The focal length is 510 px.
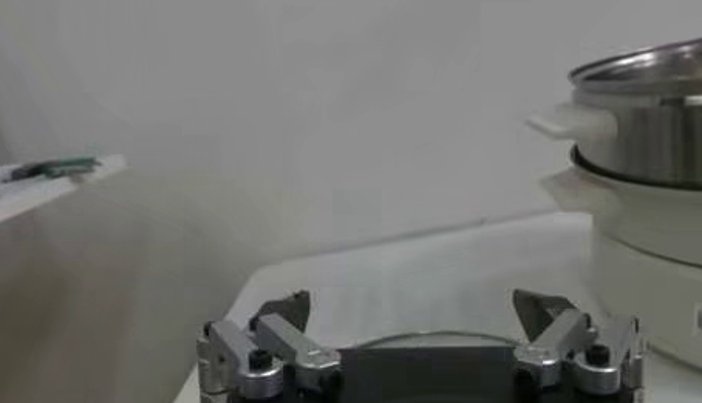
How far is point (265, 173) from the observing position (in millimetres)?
747

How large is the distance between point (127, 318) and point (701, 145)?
32.08 inches

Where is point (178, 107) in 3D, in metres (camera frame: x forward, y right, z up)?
(0.729, -0.242, 0.134)

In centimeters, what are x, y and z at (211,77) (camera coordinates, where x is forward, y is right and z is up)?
(71.3, -19.3, 17.2)

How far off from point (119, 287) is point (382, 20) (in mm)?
571

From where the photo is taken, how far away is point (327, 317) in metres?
0.57

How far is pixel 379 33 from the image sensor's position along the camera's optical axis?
67.4cm

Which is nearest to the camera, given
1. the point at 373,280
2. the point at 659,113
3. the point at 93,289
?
the point at 659,113

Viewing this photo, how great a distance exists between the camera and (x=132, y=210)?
78.2cm

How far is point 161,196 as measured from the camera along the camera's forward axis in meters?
0.77

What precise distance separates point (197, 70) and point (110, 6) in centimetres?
14.0

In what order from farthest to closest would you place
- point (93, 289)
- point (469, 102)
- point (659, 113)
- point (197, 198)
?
1. point (93, 289)
2. point (197, 198)
3. point (469, 102)
4. point (659, 113)

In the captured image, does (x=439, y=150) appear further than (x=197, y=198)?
No

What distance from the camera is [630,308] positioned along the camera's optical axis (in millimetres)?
392

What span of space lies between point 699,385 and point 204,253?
0.65 m

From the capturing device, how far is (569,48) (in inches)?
25.83

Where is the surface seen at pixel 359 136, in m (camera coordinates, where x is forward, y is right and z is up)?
(0.718, 0.013, 0.092)

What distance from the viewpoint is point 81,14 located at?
0.70 metres

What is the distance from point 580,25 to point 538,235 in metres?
0.28

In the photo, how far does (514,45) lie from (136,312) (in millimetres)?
697

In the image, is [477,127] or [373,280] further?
[477,127]

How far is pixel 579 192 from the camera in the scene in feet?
1.28
